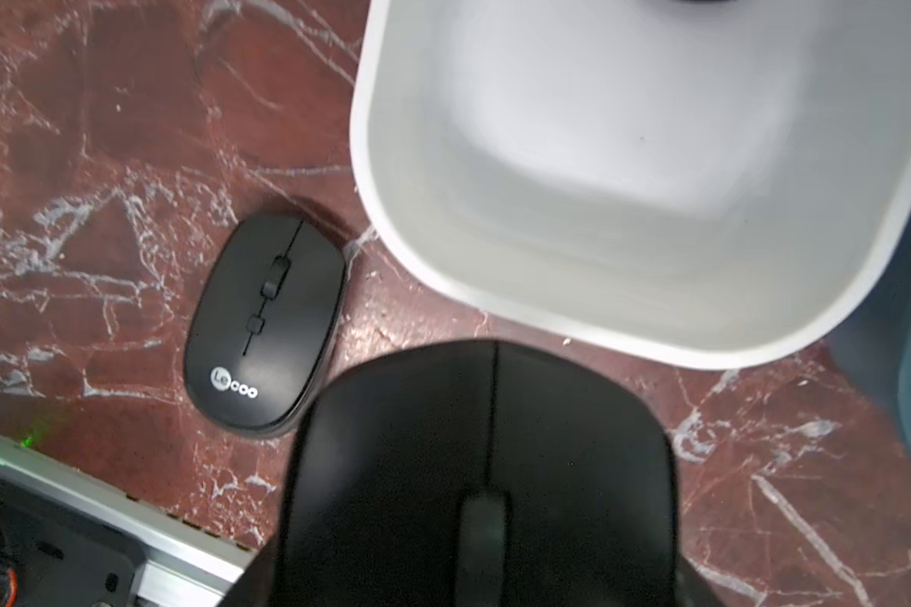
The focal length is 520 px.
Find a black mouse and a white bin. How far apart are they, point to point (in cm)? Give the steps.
Black mouse: pixel (255, 354), depth ≈ 21.1 cm
White bin: pixel (640, 168), depth ≈ 21.3 cm
Difference across the image ≈ 17.2 cm
Depth difference = 21.3 − 21.1 = 0.2 cm
Total distance = √(difference across the image² + depth difference²) = √(17.2² + 0.2²) = 17.2 cm
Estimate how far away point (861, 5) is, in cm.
18.4
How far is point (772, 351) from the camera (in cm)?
16.1
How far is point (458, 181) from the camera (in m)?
0.22
